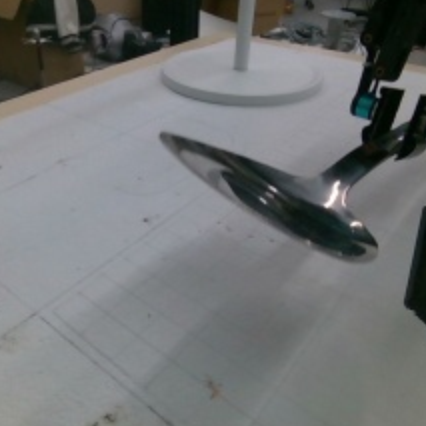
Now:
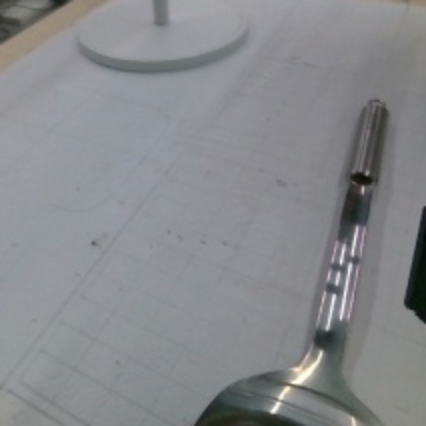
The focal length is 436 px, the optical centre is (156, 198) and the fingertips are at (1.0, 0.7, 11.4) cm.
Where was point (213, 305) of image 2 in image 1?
[251, 286]
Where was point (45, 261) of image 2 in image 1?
[97, 226]
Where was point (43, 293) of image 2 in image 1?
[90, 249]
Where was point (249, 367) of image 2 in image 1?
[279, 342]
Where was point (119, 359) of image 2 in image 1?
[151, 313]
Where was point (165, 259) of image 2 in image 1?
[211, 242]
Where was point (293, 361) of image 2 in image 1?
[326, 346]
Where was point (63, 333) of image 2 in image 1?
[102, 283]
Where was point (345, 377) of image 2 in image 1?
[377, 369]
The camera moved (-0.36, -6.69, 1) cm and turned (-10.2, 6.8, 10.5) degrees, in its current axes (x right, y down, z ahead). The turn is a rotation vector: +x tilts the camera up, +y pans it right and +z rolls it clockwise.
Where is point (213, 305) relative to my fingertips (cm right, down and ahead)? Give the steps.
Match in image 1: (251, 286)
Lens distortion: small
Without the rotation = (251, 286) rotated by (10.2, -6.8, -10.5) degrees = (204, 193)
Parallax in y = 193 - 305 = -112 px
Pixels from centre = 193 - 198 = -5 px
Depth = (focal length * move down - pixels from centre * move ahead) / parallax = (436 * (-6.69) - (-5) * 1) / (-112) = (-2916.84 - (-5)) / (-112) = -2911.84 / (-112) = 26.0 cm
Right of the camera = (x - centre x) * depth / focal length = (213 - 156) * 26.0 / 436 = 3.4 cm
Down from the camera = (y - centre y) * depth / focal length = (305 - 198) * 26.0 / 436 = 6.4 cm
Offset = (right, down, depth) - fingertips = (3.4, 6.4, 26.0) - (1.0, 0.7, 11.4) = (2.4, 5.7, 14.6) cm
Between the fingers? no
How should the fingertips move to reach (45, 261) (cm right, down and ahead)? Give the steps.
Match in image 1: (97, 226)
Lens distortion: small
Without the rotation = (97, 226) rotated by (10.2, -6.8, -10.5) degrees = (42, 164)
Parallax in y = 164 - 261 = -97 px
Pixels from centre = 164 - 198 = -34 px
Depth = (focal length * move down - pixels from centre * move ahead) / parallax = (436 * (-6.69) - (-34) * 1) / (-97) = (-2916.84 - (-34)) / (-97) = -2882.84 / (-97) = 29.7 cm
Right of the camera = (x - centre x) * depth / focal length = (45 - 156) * 29.7 / 436 = -7.6 cm
Down from the camera = (y - centre y) * depth / focal length = (261 - 198) * 29.7 / 436 = 4.3 cm
Offset = (right, down, depth) - fingertips = (-7.6, 4.3, 29.7) - (1.0, 0.7, 11.4) = (-8.6, 3.6, 18.3) cm
Between the fingers? no
